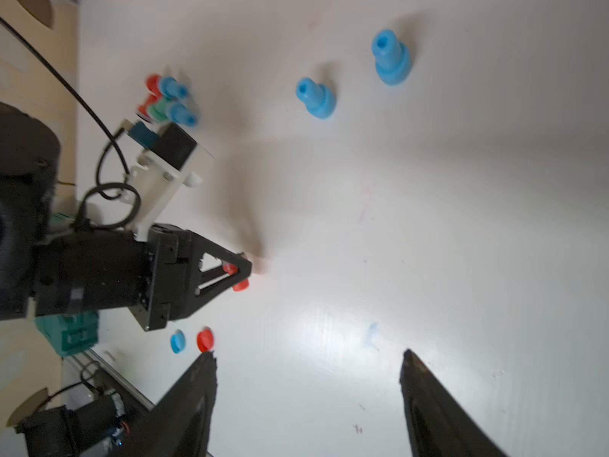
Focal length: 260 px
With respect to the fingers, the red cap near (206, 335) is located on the left.
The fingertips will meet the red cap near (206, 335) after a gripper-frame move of 5.2 inches left, 7.0 inches down and 6.7 inches forward.
